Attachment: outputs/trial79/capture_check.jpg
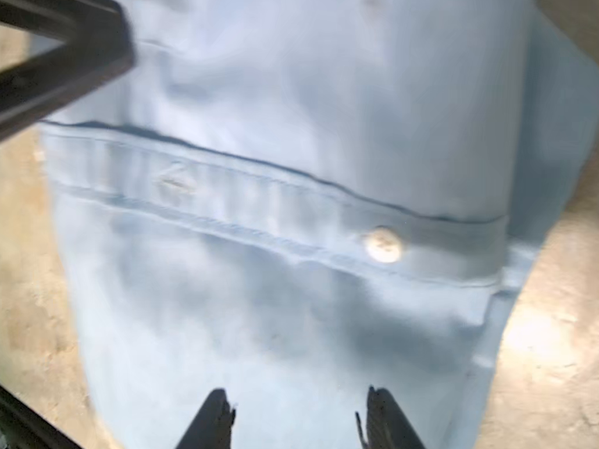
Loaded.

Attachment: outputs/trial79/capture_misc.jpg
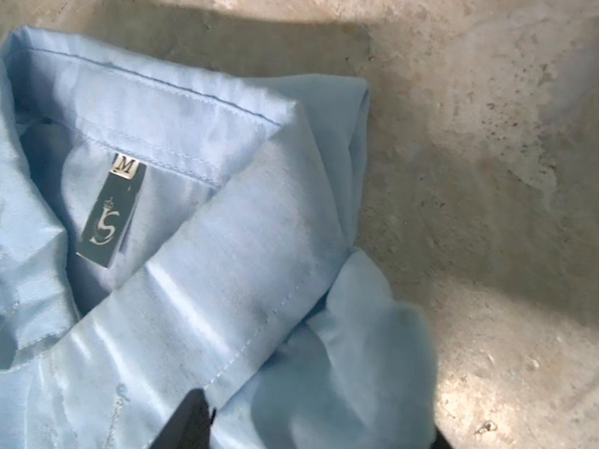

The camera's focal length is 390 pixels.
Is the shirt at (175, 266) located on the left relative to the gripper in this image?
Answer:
Yes.
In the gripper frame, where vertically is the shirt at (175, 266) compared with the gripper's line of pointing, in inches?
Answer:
I'd say 0.7 inches up.
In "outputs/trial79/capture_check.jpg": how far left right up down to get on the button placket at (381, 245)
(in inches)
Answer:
It needs 1.2 inches to the right and 0.5 inches up.
